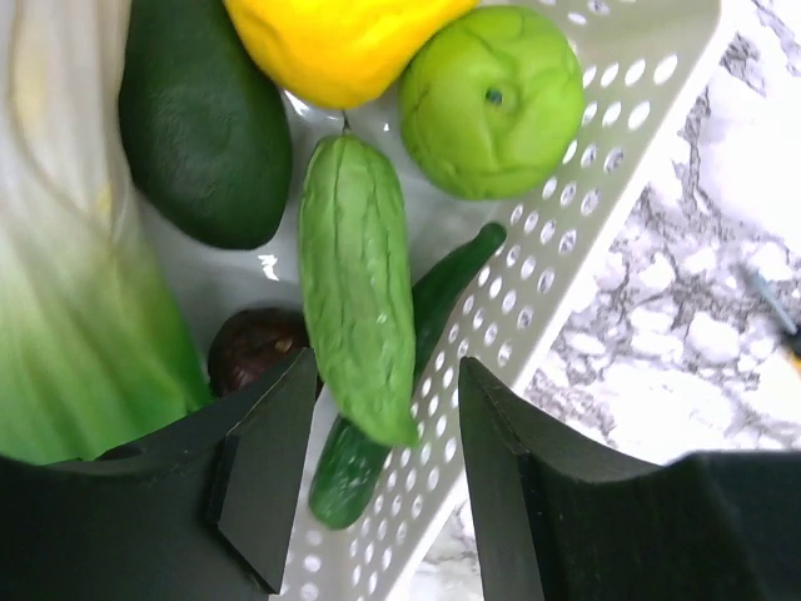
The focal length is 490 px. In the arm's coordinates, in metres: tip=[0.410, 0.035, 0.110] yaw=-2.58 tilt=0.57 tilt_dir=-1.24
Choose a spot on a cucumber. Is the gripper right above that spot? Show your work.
Cucumber: pixel (352, 234)
Where the gripper would land: (372, 325)
Gap right in the image ≈ -0.006 m
Gap up in the image ≈ 0.034 m
Image right, in the arm's axes = (cos(yaw), sin(yaw)) = (cos(-2.58), sin(-2.58)) = (-0.846, -0.533)
Image up, in the arm's axes = (-sin(yaw), cos(yaw)) = (0.533, -0.846)
Move = gap right · image right + gap up · image up = -0.006 · (-0.846, -0.533) + 0.034 · (0.533, -0.846) = (0.023, -0.026) m
Target = tip + move = (0.410, 0.035) + (0.023, -0.026) = (0.433, 0.009) m
Length of the move = √(0.023² + (-0.026)²) = 0.035 m
Lined up (within 0.02 m)? 0.035 ≥ 0.02, so no
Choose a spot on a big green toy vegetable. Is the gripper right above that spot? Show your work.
Big green toy vegetable: pixel (102, 362)
Where the gripper would land: (372, 325)
Gap right in the image ≈ -0.084 m
Gap up in the image ≈ 0.004 m
Image right, in the arm's axes = (cos(yaw), sin(yaw)) = (cos(-2.58), sin(-2.58)) = (-0.846, -0.533)
Image up, in the arm's axes = (-sin(yaw), cos(yaw)) = (0.533, -0.846)
Move = gap right · image right + gap up · image up = -0.084 · (-0.846, -0.533) + 0.004 · (0.533, -0.846) = (0.073, 0.041) m
Target = tip + move = (0.410, 0.035) + (0.073, 0.041) = (0.483, 0.076) m
Length of the move = √(0.073² + 0.041²) = 0.084 m
Lined up (within 0.02 m)? 0.084 ≥ 0.02, so no
